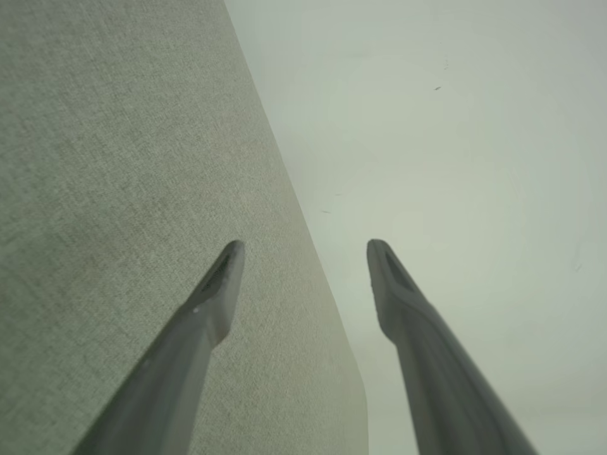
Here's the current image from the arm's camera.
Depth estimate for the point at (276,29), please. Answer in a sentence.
That's 19.3 inches.
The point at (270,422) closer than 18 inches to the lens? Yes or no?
yes
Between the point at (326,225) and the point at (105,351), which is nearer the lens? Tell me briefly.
The point at (105,351), it seems.
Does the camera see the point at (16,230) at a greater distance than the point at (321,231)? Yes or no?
no
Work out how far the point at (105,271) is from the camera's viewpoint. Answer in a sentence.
The point at (105,271) sits about 5.3 inches away.
